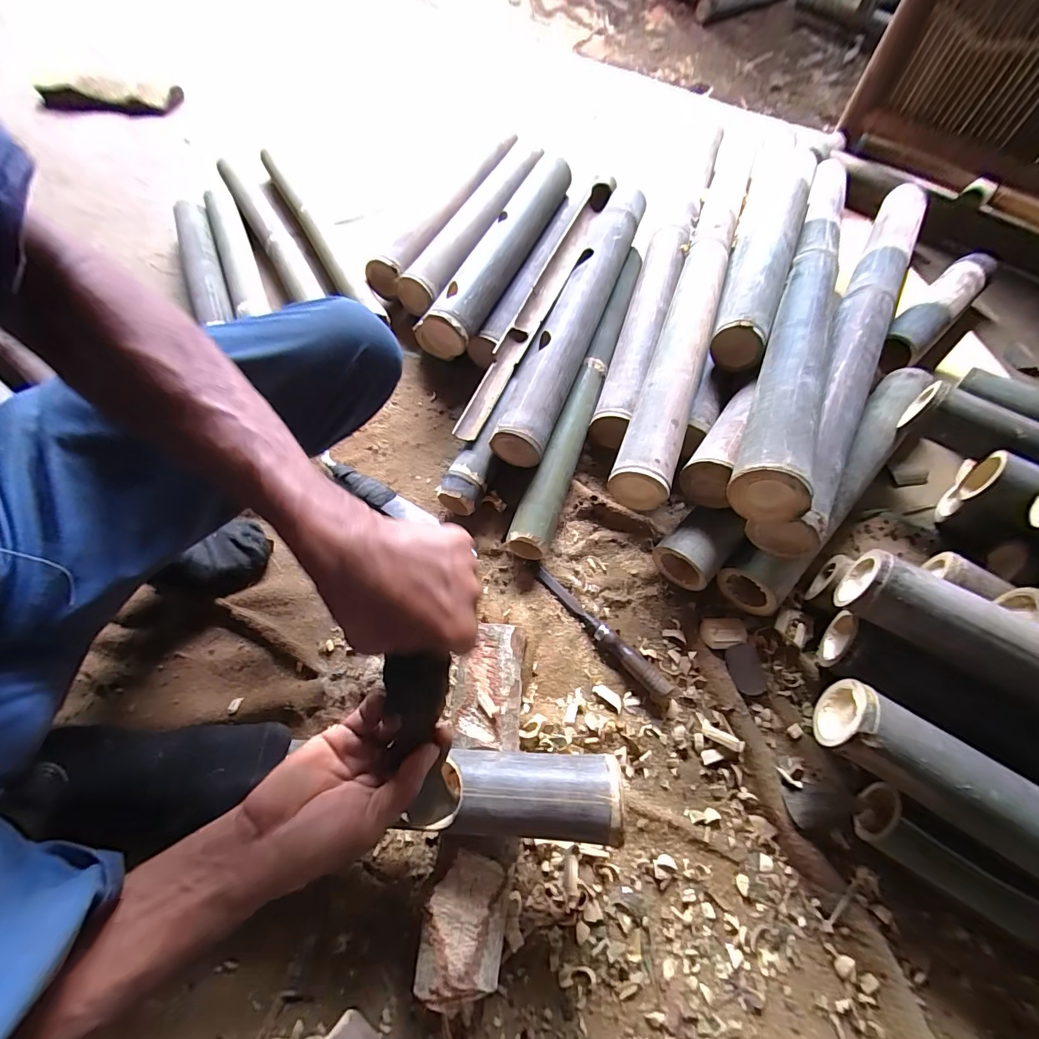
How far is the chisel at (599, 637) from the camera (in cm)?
57.0
